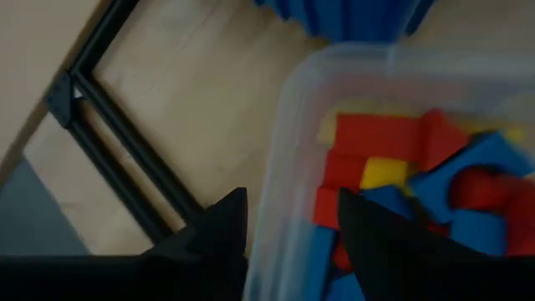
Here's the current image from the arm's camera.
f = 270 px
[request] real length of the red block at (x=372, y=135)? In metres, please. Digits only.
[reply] 0.054
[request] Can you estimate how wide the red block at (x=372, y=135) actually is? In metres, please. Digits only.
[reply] 0.028
